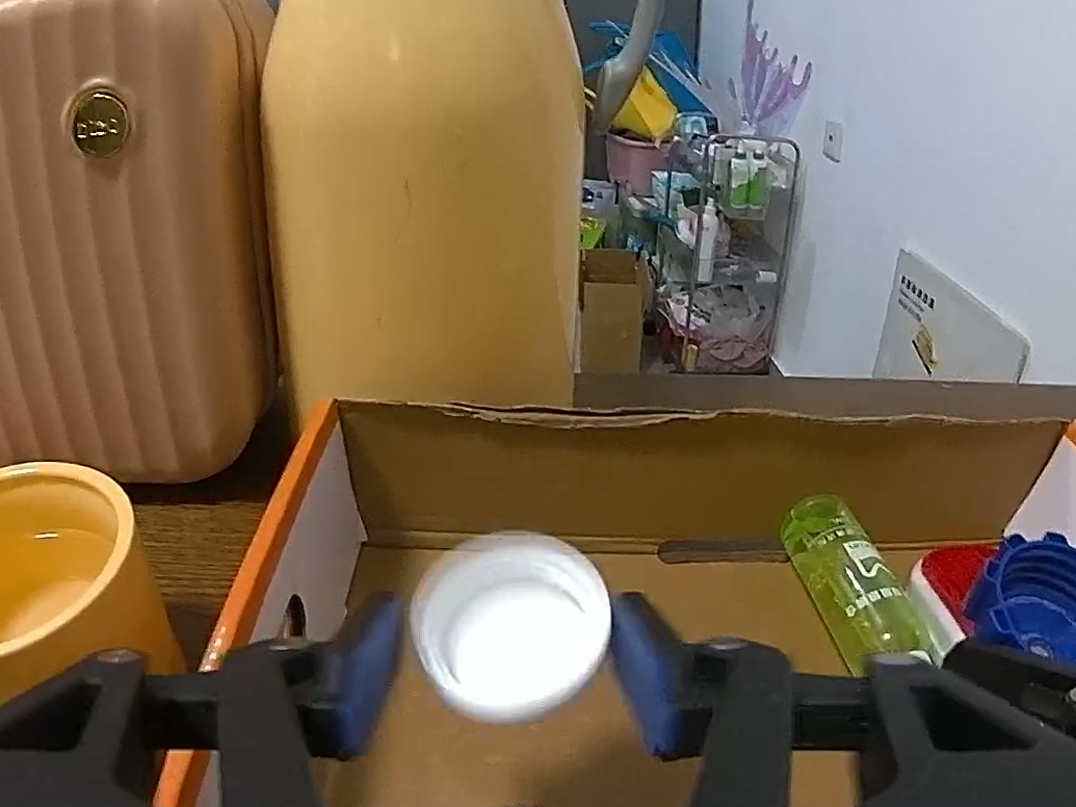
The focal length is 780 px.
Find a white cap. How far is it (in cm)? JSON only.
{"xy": [507, 614], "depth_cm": 15.0}
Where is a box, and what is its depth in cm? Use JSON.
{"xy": [675, 505], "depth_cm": 30.6}
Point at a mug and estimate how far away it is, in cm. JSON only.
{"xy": [17, 576], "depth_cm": 23.0}
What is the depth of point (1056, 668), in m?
0.120
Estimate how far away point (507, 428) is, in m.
0.289
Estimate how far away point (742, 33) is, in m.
2.078
